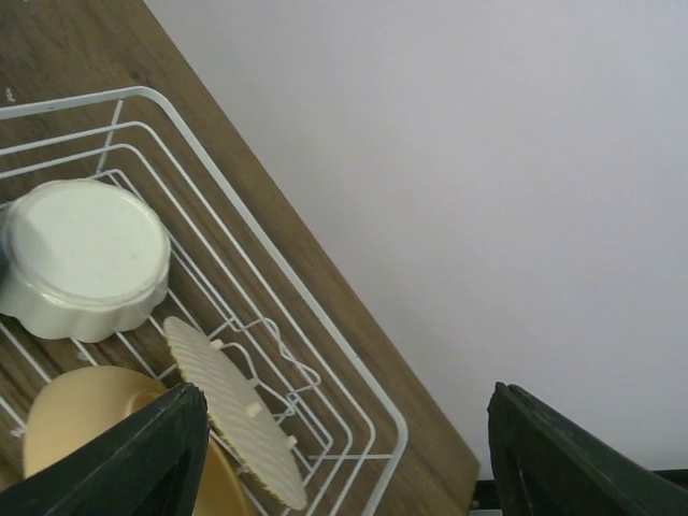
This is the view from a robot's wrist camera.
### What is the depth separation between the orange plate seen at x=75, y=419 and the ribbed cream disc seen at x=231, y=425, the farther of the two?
It's 48 mm farther away.

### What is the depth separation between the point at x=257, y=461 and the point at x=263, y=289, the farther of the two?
It's 245 mm farther away.

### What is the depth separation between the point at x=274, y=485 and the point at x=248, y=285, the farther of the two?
It's 231 mm farther away.

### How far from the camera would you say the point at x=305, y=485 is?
436 mm.

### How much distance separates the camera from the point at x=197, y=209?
Roughly 488 mm.

